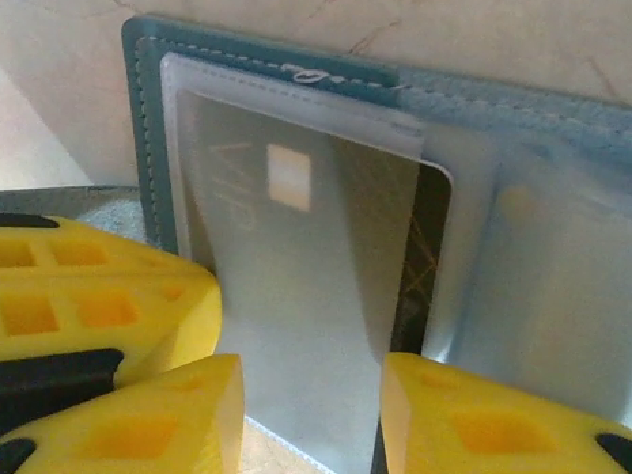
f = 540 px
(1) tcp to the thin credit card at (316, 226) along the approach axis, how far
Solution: Estimated 0.014 metres.
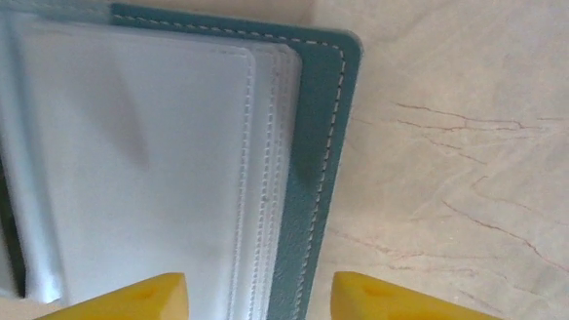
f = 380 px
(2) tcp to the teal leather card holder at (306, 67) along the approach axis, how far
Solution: Estimated 0.021 metres.
